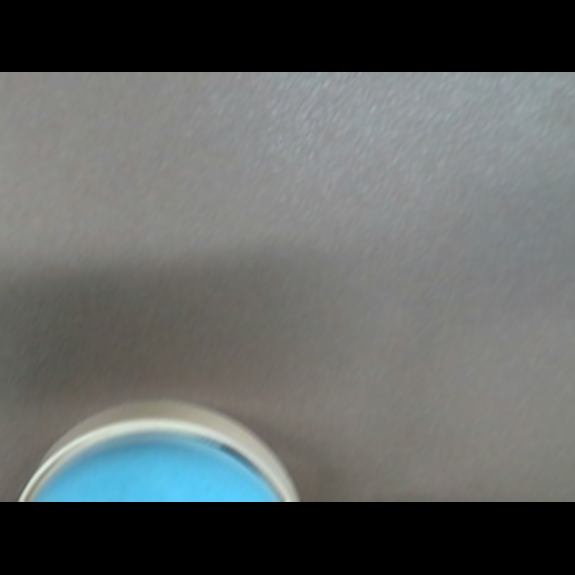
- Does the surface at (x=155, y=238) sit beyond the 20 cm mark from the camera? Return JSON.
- {"result": false}
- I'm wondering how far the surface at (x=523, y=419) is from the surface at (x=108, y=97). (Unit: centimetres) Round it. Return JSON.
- {"result_cm": 11}
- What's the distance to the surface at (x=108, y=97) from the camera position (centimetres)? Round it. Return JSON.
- {"result_cm": 15}
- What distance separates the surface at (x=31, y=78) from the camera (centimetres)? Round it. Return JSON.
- {"result_cm": 15}
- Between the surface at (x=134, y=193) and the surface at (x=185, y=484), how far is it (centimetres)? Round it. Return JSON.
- {"result_cm": 6}
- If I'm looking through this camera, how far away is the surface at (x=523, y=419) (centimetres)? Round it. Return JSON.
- {"result_cm": 16}
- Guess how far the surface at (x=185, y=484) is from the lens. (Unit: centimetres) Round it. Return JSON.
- {"result_cm": 13}
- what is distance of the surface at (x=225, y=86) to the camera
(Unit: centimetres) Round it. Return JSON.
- {"result_cm": 15}
